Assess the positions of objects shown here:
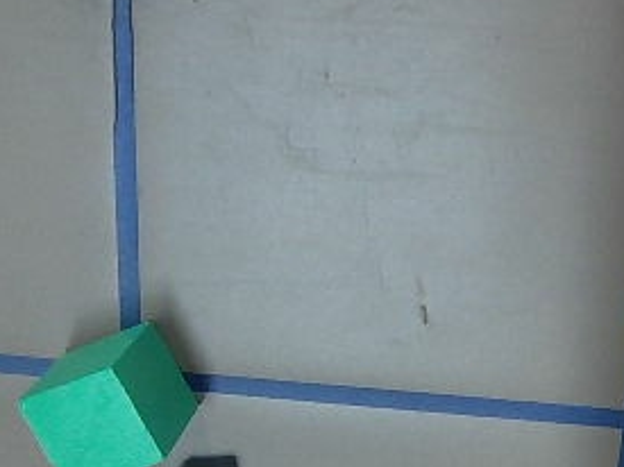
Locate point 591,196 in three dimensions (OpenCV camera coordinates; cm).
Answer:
(12.3, -1.7, 45.9)

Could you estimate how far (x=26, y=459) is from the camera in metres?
0.56

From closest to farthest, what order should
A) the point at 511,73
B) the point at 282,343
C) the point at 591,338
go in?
the point at 511,73, the point at 591,338, the point at 282,343

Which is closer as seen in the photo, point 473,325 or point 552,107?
point 552,107

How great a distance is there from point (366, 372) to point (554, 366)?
0.293 feet

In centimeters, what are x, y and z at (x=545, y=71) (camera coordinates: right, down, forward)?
(10.0, -7.0, 44.6)

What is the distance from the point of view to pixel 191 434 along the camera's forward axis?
21.21 inches

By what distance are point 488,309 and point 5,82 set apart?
0.786ft

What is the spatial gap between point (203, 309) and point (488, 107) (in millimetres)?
167

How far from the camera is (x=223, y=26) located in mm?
470

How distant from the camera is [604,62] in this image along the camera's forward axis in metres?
0.44

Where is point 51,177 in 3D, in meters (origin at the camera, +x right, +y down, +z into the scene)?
(-0.117, -0.026, 0.510)

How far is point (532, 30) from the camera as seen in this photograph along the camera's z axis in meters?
0.44

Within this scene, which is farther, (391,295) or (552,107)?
(391,295)

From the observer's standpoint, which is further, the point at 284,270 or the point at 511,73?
the point at 284,270

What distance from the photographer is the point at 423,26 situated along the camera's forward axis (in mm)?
451

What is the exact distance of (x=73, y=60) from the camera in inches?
19.29

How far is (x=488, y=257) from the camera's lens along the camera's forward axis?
1.569 feet

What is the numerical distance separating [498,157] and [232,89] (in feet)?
0.40

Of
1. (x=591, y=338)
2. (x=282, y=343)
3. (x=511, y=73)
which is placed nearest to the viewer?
(x=511, y=73)

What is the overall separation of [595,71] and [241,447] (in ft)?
0.82

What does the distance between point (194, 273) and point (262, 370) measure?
0.06 meters

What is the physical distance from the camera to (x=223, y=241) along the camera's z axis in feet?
1.65
